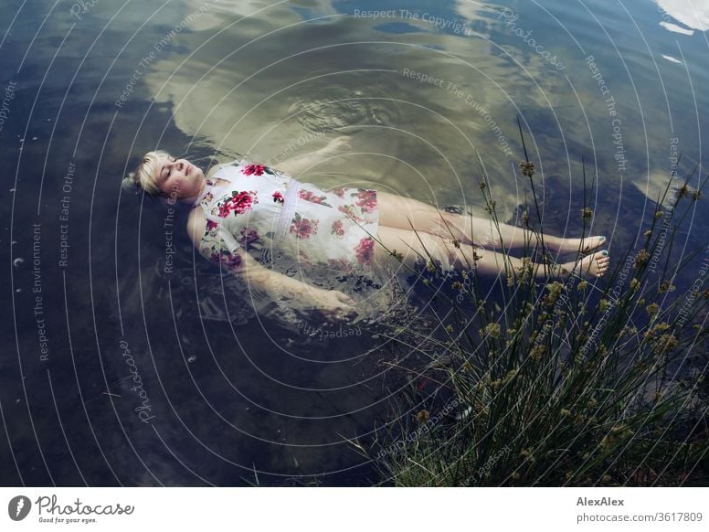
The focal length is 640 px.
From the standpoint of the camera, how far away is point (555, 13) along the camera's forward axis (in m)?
4.81

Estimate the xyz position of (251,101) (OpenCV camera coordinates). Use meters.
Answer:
(-0.60, -0.96, 3.74)

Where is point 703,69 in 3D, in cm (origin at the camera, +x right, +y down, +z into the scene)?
(256, -144, 467)

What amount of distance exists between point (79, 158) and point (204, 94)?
2.75 feet

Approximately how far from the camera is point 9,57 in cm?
365

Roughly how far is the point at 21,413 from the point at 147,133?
158 cm

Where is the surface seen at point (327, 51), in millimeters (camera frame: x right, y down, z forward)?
(-174, -1384, 4114)

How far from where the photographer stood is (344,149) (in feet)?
11.8

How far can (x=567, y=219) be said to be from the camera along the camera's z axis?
3.44 metres

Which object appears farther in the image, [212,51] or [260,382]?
[212,51]

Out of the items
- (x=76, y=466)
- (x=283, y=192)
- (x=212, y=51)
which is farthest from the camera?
(x=212, y=51)

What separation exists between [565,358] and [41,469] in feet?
6.67

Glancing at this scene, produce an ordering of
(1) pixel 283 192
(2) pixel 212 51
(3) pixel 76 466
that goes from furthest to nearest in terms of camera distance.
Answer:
(2) pixel 212 51 → (1) pixel 283 192 → (3) pixel 76 466

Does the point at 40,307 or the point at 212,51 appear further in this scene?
the point at 212,51

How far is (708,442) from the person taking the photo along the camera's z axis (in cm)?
210

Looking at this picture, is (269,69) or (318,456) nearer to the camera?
(318,456)

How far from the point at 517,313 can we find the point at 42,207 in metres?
2.21

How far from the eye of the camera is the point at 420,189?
3.47m

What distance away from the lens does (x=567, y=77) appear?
435 centimetres

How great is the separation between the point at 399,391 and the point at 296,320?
56cm

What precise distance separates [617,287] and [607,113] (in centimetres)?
156

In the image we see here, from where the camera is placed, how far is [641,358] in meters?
2.29

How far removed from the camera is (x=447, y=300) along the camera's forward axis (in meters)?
2.91
